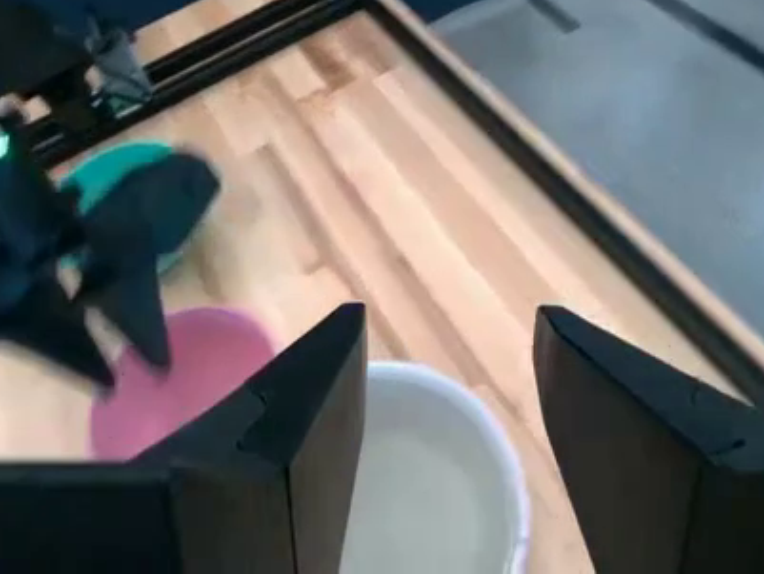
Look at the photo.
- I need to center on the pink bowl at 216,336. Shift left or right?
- Left
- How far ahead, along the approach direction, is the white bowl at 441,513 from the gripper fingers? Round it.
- 9 inches
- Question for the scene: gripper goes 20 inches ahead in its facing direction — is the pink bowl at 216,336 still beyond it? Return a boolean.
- False
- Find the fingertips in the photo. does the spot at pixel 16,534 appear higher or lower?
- Lower
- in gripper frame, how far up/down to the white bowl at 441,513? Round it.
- 11 inches down
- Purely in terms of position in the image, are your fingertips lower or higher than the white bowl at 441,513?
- Higher
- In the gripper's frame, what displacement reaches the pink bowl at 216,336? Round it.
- 6 inches left; 8 inches down; 14 inches forward
